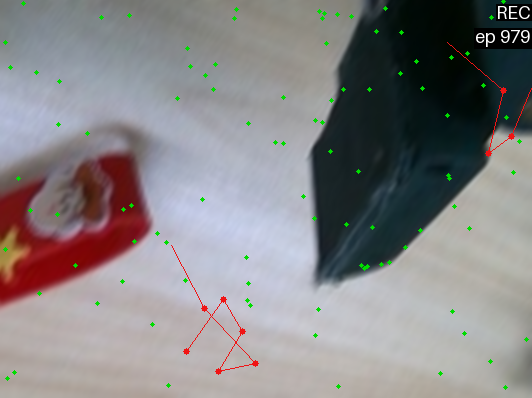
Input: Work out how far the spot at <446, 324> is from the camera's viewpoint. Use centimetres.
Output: 17.2
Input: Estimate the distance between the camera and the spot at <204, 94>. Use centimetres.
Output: 13.0
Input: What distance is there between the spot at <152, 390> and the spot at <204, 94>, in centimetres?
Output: 8.5
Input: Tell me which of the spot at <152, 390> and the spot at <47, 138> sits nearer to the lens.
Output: spot at <47, 138>
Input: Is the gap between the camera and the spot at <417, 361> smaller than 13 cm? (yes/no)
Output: No.
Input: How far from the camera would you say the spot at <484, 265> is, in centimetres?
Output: 16.4
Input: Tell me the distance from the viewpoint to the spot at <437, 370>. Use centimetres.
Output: 18.0
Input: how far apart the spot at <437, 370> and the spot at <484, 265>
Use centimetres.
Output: 3.5
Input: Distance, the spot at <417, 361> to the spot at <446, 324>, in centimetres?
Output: 1.4
